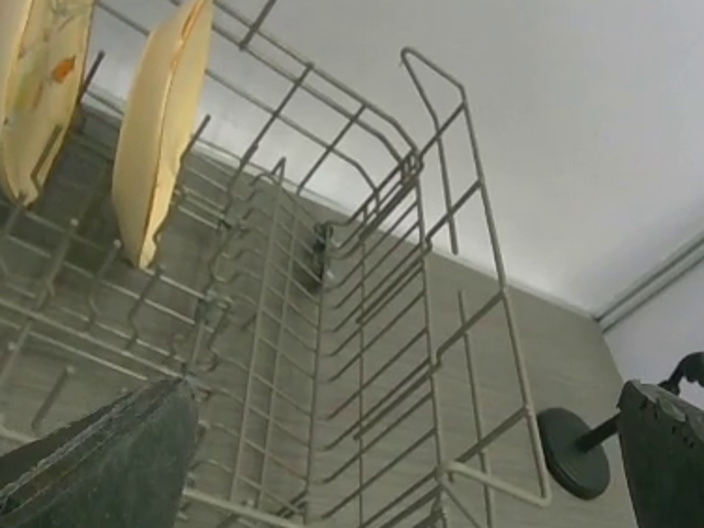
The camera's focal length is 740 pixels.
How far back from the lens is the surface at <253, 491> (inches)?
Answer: ~20.9 in
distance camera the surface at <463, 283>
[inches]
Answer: ~35.7 in
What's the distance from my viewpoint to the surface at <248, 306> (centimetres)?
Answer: ~65.0 cm
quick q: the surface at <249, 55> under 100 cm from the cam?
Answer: yes
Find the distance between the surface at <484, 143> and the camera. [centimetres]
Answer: ~85.2 cm
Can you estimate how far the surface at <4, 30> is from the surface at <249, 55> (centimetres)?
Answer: ~32.1 cm
